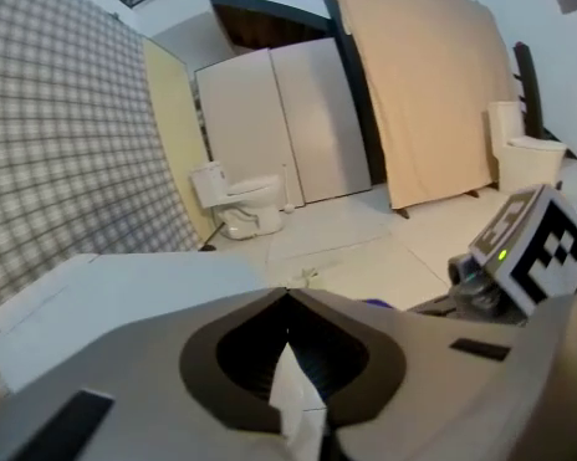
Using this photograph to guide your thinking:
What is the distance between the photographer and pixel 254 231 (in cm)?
153.5

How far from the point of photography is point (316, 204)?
1.975 meters

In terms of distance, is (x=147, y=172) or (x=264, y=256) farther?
(x=264, y=256)

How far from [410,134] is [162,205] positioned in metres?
1.716

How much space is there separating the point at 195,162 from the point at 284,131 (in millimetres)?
945

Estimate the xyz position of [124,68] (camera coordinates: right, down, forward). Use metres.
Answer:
(-0.916, -0.868, 0.579)

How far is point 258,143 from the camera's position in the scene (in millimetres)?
1785

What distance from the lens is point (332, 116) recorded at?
1.717m

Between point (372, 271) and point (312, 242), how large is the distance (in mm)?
517

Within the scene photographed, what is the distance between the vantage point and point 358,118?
1725 millimetres

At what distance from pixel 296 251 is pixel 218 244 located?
75.8 cm

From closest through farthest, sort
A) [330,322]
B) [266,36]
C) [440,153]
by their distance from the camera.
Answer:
1. [330,322]
2. [440,153]
3. [266,36]

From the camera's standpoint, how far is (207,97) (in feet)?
5.330

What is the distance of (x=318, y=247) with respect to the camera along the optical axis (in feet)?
4.079

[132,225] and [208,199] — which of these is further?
[208,199]

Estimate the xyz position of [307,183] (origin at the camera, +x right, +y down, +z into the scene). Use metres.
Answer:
(0.206, -0.491, 1.904)

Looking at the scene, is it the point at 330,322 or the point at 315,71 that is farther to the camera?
the point at 315,71

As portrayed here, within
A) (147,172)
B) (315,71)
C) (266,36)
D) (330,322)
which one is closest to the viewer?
(330,322)

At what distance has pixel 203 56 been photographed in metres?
1.624

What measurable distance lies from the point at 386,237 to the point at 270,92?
1777 mm

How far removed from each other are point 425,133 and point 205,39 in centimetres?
265.6

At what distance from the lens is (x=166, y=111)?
1012 millimetres

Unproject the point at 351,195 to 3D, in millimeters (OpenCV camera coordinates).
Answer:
(681, -364, 1950)
